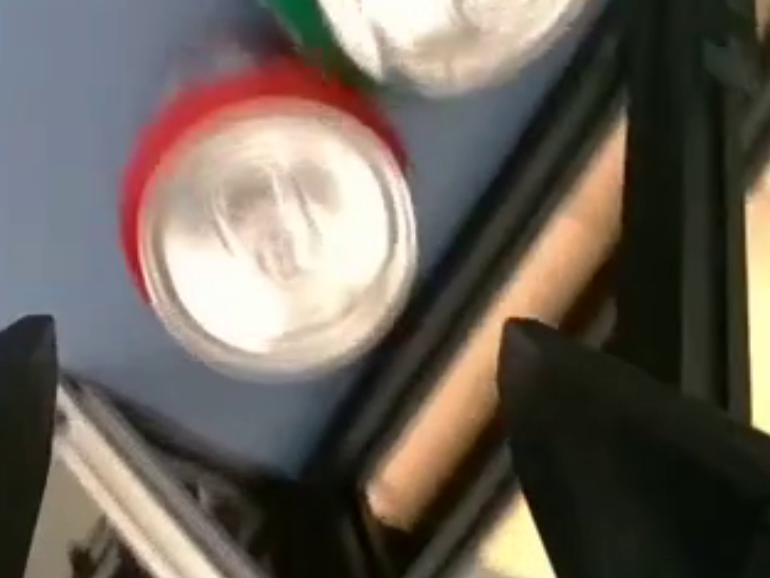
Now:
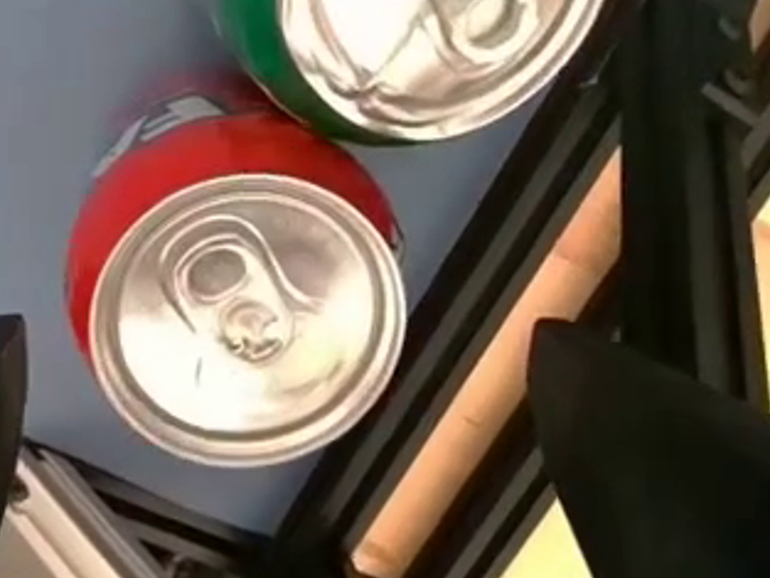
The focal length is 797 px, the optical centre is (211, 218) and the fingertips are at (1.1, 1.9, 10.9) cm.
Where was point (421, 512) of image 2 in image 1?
[432, 453]
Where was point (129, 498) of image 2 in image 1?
[166, 434]
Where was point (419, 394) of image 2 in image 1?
[434, 340]
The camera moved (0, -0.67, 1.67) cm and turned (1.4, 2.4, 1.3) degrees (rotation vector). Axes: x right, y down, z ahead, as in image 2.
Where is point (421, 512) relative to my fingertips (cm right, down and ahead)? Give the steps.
In image 1: (432, 453)
Lens distortion: small
With the camera's turn undone = (432, 453) rotated by (-1.4, -2.4, -1.3) degrees = (403, 467)
Disparity in y = 467 - 512 = -45 px
Pixels from centre = 467 - 218 = 249 px
Depth = (focal length · move down - pixels from centre · move ahead) / disparity = (797 · (-0.67) - 249 · 1.67) / (-45) = (-533.99 - 415.83) / (-45) = -949.82 / (-45) = 21.1 cm
Right of the camera = (x - centre x) · depth / focal length = (421 - 211) · 21.1 / 797 = 5.6 cm
Down from the camera = (y - centre y) · depth / focal length = (512 - 218) · 21.1 / 797 = 7.8 cm
From the fingertips = (right, down, depth) - fingertips = (5.6, 7.8, 21.1) - (1.1, 1.9, 10.9) = (4.5, 5.9, 10.2) cm
Between the fingers? no
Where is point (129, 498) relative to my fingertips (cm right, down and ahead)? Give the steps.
In image 1: (166, 434)
Lens distortion: small
With the camera's turn undone = (166, 434) rotated by (-1.4, -2.4, -1.3) degrees = (137, 457)
Disparity in y = 457 - 498 = -41 px
Pixels from centre = 457 - 218 = 239 px
Depth = (focal length · move down - pixels from centre · move ahead) / disparity = (797 · (-0.67) - 239 · 1.67) / (-41) = (-533.99 - 399.13) / (-41) = -933.12 / (-41) = 22.8 cm
Right of the camera = (x - centre x) · depth / focal length = (129 - 211) · 22.8 / 797 = -2.3 cm
Down from the camera = (y - centre y) · depth / focal length = (498 - 218) · 22.8 / 797 = 8.0 cm
From the fingertips = (right, down, depth) - fingertips = (-2.3, 8.0, 22.8) - (1.1, 1.9, 10.9) = (-3.4, 6.1, 11.9) cm
Between the fingers? no
